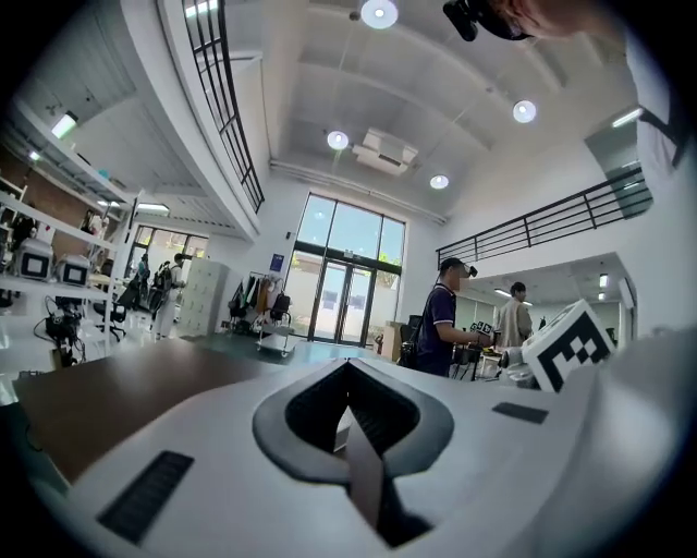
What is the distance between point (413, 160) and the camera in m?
4.653

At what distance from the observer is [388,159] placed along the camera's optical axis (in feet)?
12.418

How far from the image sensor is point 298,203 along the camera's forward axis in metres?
4.844

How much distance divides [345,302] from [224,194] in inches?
163.87

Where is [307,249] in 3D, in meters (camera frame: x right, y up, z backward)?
(-1.251, 0.841, -4.969)

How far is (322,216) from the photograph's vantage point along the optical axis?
5.245 m

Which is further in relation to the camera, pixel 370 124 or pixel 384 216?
pixel 384 216

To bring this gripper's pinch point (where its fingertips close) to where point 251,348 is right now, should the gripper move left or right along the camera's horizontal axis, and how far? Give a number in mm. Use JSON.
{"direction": "left", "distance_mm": 2044}

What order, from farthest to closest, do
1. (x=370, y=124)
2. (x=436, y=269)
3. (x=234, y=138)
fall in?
1. (x=436, y=269)
2. (x=370, y=124)
3. (x=234, y=138)

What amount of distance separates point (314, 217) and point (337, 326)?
3.573 m

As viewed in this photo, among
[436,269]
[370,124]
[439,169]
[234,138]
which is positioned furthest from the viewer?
[436,269]

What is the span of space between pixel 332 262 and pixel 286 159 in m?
3.816

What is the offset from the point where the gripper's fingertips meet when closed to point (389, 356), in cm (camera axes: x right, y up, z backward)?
(110.3, -213.0, -400.0)

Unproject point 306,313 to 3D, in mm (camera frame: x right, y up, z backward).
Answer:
(-1239, -1111, -4757)

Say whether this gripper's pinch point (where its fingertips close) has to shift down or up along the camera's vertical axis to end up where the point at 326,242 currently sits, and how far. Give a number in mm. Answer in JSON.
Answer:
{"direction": "up", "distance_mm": 1130}

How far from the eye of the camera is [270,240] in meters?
4.438

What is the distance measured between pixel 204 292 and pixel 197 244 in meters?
1.822

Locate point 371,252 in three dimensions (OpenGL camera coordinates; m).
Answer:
(0.813, 0.818, -5.552)

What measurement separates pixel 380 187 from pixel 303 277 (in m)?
4.034

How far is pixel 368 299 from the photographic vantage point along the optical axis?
17.505 feet

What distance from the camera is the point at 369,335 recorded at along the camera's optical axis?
17.042 feet

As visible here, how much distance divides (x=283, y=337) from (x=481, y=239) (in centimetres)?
623.0

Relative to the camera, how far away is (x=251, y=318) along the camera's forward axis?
149.55 inches

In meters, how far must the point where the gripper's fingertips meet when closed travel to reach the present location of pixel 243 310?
4.516

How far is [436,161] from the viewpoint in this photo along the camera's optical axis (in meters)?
4.469

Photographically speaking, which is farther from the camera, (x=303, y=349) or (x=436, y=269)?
(x=436, y=269)
